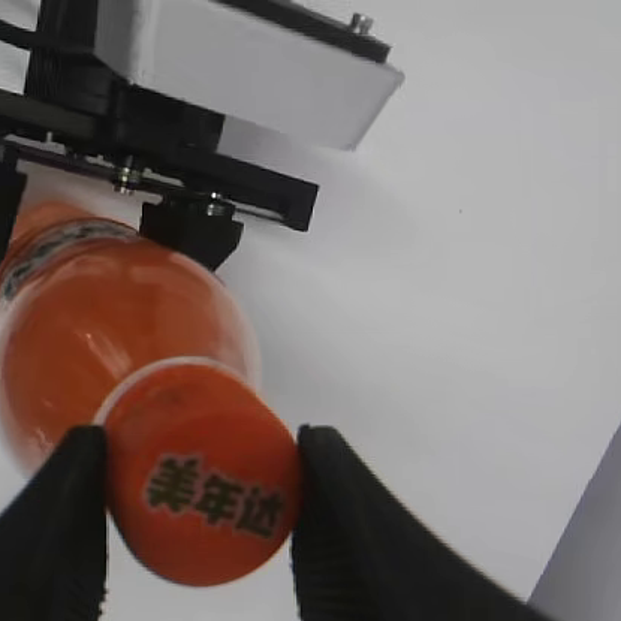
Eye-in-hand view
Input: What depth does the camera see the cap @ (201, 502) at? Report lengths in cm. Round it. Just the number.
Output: 10
